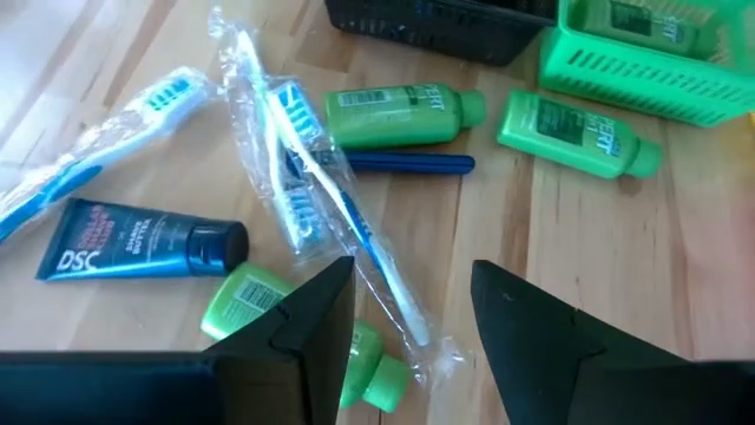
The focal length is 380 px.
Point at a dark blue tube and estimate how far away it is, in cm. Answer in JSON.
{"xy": [142, 241], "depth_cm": 18.8}
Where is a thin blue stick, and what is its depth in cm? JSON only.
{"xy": [401, 164], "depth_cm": 22.6}
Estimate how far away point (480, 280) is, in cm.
9.7
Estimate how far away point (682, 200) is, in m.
0.248
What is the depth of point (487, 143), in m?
0.250
